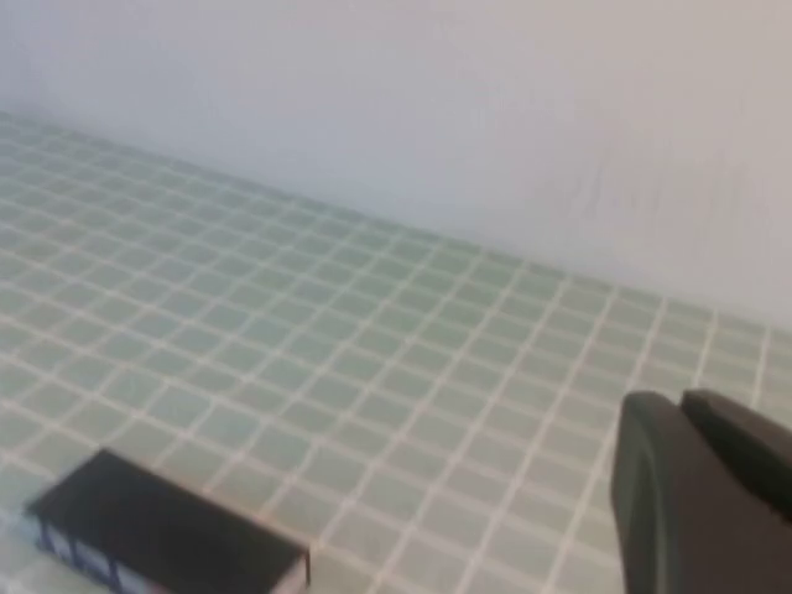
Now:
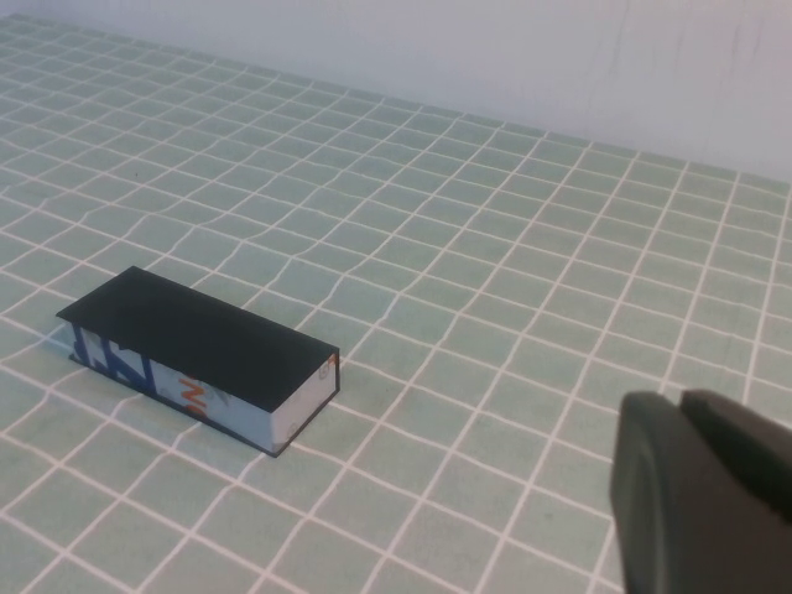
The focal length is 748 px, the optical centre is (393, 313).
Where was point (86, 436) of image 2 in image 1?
out of view
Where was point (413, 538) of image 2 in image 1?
out of view
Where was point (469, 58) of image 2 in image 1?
[449, 196]
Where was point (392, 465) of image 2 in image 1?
out of view
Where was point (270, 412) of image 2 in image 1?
out of view
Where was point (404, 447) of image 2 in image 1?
out of view
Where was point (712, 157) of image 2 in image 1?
[688, 304]
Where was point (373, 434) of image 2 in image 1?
out of view
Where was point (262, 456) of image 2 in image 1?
out of view
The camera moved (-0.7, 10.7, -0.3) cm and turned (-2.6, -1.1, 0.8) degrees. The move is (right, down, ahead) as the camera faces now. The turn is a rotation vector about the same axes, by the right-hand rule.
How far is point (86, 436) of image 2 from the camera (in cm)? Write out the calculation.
In image 1: out of view, so can't triangulate
Depth ≈ 47.2 cm
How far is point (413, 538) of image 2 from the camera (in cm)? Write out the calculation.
In image 1: out of view, so can't triangulate
Depth ≈ 41.7 cm
